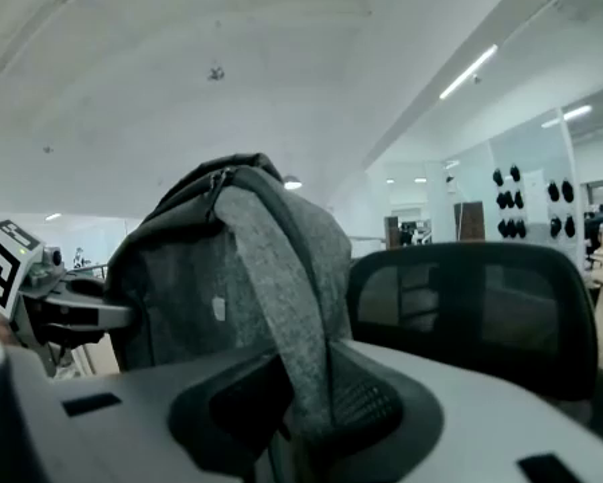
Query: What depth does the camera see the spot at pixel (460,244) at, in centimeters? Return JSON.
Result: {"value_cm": 22.6}
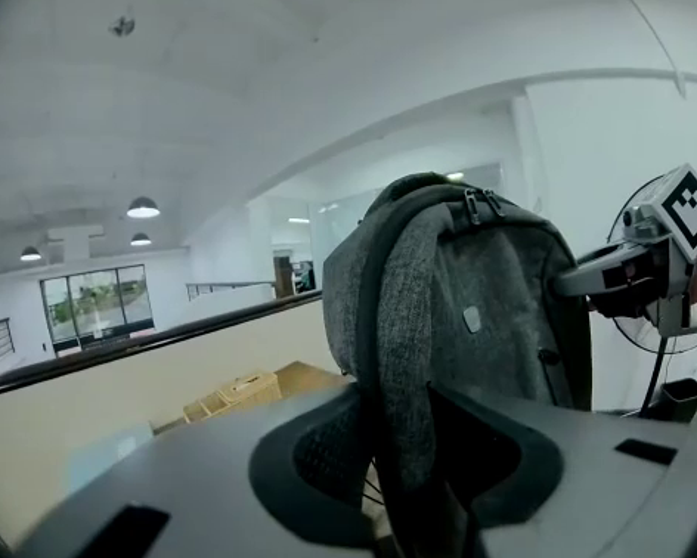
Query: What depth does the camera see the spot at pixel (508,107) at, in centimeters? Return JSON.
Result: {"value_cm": 208.4}
